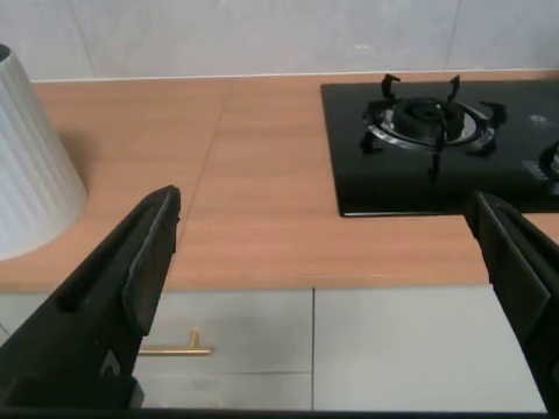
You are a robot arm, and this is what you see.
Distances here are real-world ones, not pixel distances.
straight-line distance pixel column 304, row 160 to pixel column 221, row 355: 31.1 cm
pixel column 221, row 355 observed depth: 54.6 cm
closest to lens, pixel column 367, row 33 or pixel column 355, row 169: Pixel column 355, row 169
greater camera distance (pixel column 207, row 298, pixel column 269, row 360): Pixel column 269, row 360
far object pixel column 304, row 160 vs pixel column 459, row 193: Pixel column 304, row 160
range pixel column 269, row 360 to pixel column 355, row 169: 30.7 cm
